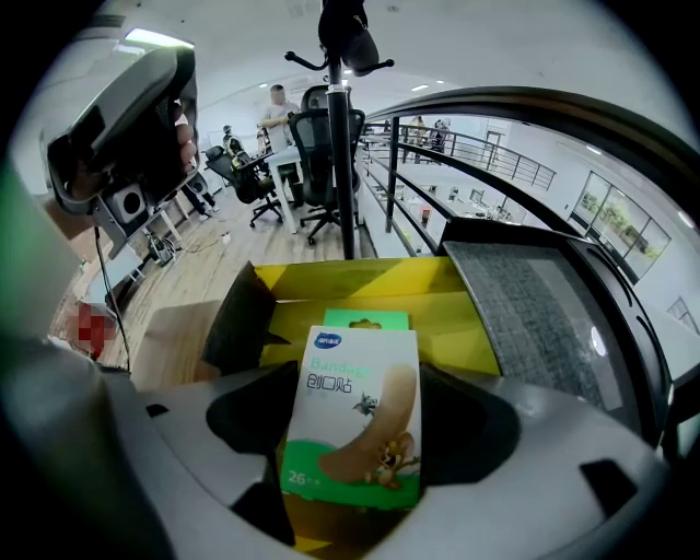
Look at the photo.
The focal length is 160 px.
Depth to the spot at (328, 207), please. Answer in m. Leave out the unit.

1.11

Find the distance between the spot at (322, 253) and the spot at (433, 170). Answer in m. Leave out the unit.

4.19

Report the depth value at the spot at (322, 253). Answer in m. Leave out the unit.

1.26

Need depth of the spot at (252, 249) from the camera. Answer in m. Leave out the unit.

1.33

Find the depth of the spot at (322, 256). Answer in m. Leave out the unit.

1.24

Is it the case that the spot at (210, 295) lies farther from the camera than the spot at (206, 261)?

No

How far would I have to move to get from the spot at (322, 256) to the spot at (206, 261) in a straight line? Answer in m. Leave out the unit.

1.14

